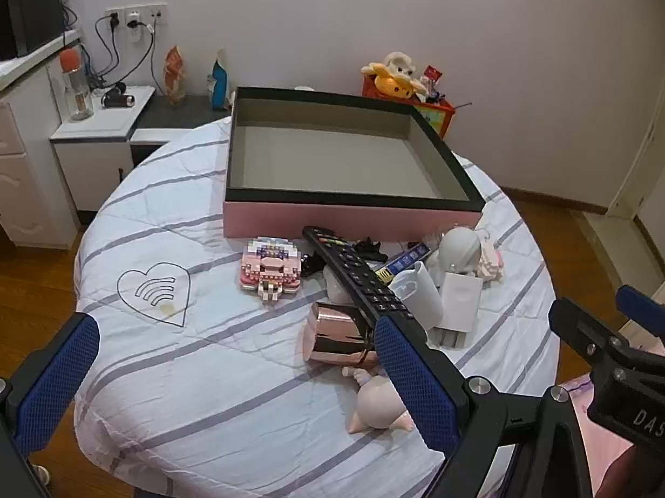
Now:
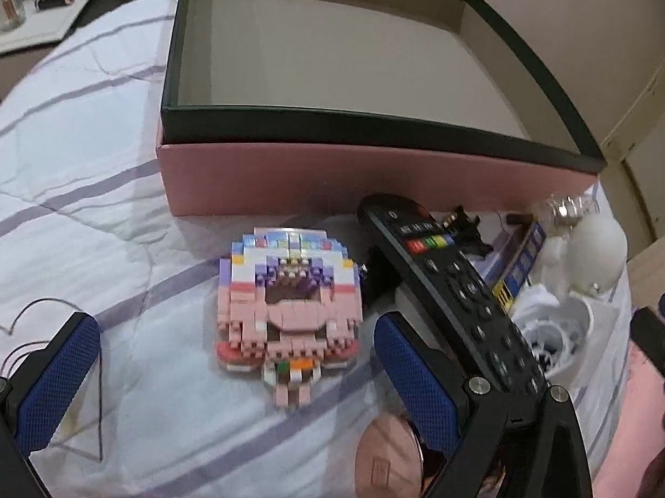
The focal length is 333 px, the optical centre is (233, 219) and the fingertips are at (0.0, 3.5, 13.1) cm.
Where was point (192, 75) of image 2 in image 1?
[235, 174]
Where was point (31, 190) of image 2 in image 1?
[156, 221]
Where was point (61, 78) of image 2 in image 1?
[164, 171]
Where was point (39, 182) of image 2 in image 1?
[160, 218]
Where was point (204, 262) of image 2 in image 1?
[238, 253]
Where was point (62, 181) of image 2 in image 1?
[172, 218]
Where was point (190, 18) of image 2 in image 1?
[234, 143]
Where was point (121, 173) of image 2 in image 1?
[201, 218]
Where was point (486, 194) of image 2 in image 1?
[392, 229]
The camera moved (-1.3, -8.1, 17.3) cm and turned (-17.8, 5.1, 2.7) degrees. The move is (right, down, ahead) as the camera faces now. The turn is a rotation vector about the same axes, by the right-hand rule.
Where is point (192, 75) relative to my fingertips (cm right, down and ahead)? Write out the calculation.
Same point in image 1: (235, 174)
Lens distortion: too large to triangulate
Depth ≈ 17.8 cm
Right of the camera ≈ -2.4 cm
Down from the camera ≈ -8.3 cm
Offset = (right, down, depth) - fingertips = (-2.4, -8.3, 17.8) - (0.0, 3.5, 13.1) = (-2.4, -11.8, 4.7) cm
Would the fingertips close on that exact spot? no
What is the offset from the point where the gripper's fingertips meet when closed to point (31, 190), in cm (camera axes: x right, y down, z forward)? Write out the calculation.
Same point in image 1: (156, 221)
Lens distortion: too large to triangulate
Depth ≈ 13.8 cm
Right of the camera ≈ -9.7 cm
Down from the camera ≈ -1.4 cm
Offset = (right, down, depth) - fingertips = (-9.7, -1.4, 13.8) - (0.0, 3.5, 13.1) = (-9.7, -4.9, 0.7) cm
Would the fingertips close on that exact spot? no
